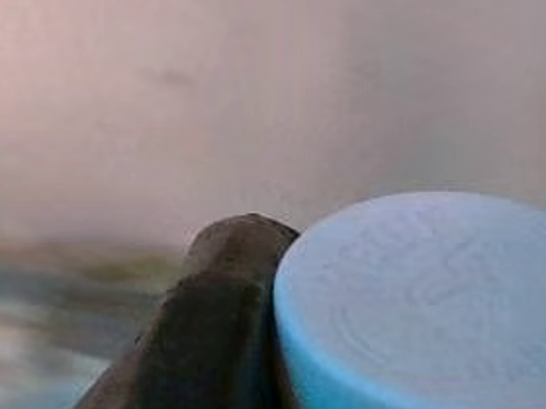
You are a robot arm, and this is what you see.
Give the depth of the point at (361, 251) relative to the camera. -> I'd say 80mm.
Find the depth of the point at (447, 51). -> It's 905mm away.
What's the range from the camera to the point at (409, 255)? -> I'd say 79mm.
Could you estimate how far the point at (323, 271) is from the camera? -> 77mm or so.
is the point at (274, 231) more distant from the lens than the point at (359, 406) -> yes
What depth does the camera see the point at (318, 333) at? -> 68mm or so.
